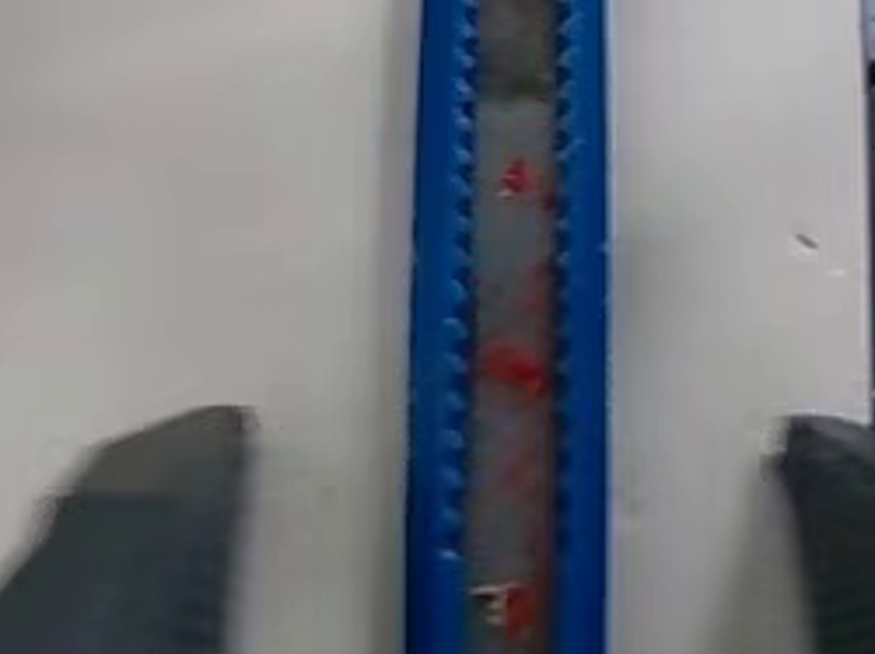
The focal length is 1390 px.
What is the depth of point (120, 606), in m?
0.079
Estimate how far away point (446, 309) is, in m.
0.101
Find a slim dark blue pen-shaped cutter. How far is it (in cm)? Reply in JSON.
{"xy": [512, 127], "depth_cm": 10.7}
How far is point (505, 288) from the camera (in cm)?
10.3
